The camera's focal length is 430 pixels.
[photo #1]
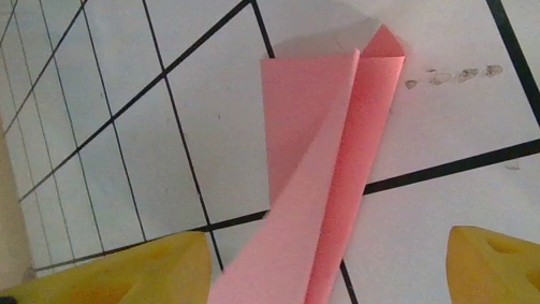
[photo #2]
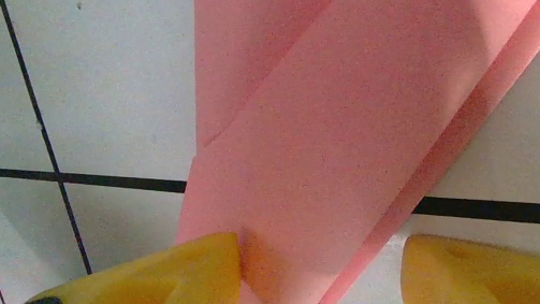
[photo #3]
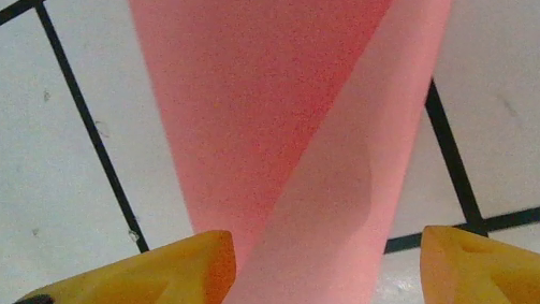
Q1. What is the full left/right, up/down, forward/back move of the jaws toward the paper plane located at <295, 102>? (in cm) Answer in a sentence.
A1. Head 0.7 cm left, 2.2 cm up and 2.9 cm forward.

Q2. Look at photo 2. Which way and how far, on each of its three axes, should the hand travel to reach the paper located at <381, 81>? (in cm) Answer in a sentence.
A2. The paper located at <381, 81> is 0.9 cm right, 4.2 cm up and 0.1 cm back.

